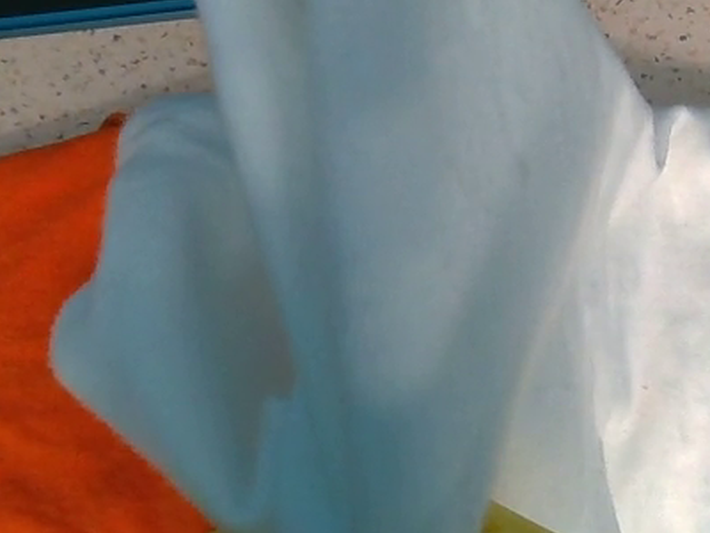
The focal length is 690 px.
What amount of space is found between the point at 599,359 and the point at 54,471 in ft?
0.622

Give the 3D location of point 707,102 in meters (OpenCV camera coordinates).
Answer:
(0.133, -0.062, 0.256)

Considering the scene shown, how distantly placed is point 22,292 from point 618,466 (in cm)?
21.9

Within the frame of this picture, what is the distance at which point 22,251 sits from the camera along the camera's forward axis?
264 mm

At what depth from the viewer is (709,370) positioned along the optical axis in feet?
0.727

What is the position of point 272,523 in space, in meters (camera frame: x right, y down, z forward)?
(-0.008, 0.026, 0.069)

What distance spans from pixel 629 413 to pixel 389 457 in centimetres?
17.5

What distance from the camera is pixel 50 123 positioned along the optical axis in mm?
296

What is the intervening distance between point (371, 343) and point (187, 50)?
0.257m

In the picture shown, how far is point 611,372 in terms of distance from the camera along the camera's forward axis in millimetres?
217

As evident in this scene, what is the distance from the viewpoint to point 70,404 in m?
0.247

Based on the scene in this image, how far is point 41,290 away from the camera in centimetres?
25.8

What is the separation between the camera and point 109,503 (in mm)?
236

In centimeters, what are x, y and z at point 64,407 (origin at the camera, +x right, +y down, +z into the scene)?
(-10.3, 5.0, 24.7)

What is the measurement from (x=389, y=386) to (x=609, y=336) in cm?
16.9

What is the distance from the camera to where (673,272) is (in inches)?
8.94

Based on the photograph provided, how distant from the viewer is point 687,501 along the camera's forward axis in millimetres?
215

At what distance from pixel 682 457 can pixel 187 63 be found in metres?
0.242
